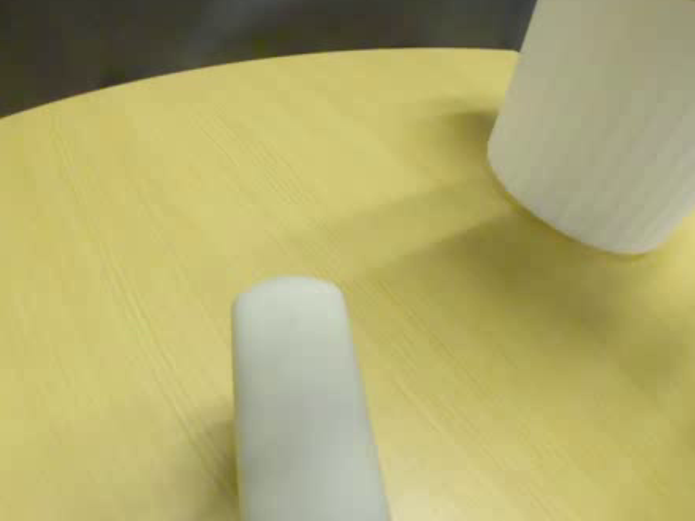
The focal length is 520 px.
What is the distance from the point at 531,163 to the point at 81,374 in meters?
0.36

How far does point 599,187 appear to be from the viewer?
0.35 metres

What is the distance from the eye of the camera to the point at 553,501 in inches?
9.14

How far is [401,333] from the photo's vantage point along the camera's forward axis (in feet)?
0.99

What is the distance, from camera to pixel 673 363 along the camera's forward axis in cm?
32.2

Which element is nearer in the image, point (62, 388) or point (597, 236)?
point (62, 388)

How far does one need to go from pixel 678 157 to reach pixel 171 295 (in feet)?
1.19

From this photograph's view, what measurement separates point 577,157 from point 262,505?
34.6cm

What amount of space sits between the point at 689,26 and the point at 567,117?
0.424 feet

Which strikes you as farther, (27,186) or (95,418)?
(27,186)

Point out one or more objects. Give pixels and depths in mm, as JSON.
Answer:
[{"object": "garbage bin", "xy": [635, 116], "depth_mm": 295}]

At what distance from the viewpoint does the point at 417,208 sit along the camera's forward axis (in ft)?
1.30

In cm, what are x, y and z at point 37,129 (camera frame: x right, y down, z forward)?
(-29.2, -15.7, 40.8)

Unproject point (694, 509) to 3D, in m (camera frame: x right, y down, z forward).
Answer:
(0.233, 0.171, 0.236)

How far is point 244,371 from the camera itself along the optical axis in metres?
0.13

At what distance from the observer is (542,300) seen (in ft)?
1.12

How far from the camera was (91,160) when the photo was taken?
37.9 cm

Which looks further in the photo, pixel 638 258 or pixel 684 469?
pixel 638 258
